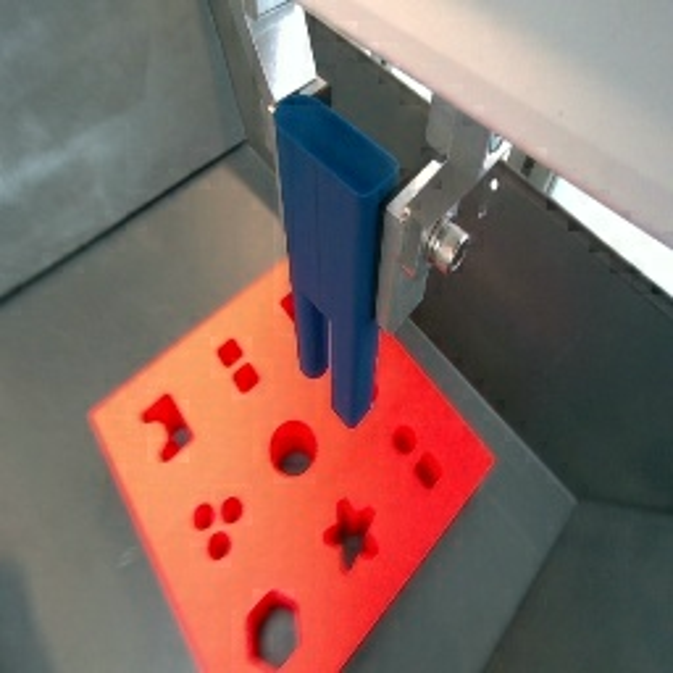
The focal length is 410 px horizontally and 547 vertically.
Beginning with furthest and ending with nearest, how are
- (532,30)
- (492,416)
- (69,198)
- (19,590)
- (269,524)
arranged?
(69,198)
(492,416)
(19,590)
(269,524)
(532,30)

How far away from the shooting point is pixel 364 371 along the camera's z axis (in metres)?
0.163

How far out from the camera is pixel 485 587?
0.326m

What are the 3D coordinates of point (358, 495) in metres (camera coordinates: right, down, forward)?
(0.023, 0.089, 0.305)

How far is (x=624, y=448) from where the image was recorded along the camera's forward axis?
0.316 meters

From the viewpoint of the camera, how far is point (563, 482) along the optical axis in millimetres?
361

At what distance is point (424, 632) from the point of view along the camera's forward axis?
312 mm

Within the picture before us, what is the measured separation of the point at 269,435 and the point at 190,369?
0.271ft

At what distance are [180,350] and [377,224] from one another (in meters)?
0.281

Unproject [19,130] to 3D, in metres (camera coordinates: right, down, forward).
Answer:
(-0.327, -0.164, 0.431)

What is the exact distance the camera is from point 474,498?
14.03 inches

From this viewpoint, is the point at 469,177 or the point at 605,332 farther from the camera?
the point at 605,332

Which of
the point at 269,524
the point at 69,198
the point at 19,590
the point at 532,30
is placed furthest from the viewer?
the point at 69,198

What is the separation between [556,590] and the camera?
31.1cm

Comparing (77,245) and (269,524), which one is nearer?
(269,524)

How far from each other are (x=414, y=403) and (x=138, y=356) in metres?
0.271

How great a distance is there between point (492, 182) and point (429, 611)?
10.09 inches

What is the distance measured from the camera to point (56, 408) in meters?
0.381

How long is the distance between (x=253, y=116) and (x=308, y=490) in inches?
14.82

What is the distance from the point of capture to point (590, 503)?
346 millimetres

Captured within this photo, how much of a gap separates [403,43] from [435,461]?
0.908 feet

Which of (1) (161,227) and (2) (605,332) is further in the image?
(1) (161,227)

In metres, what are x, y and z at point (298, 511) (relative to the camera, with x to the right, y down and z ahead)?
(-0.022, 0.095, 0.298)
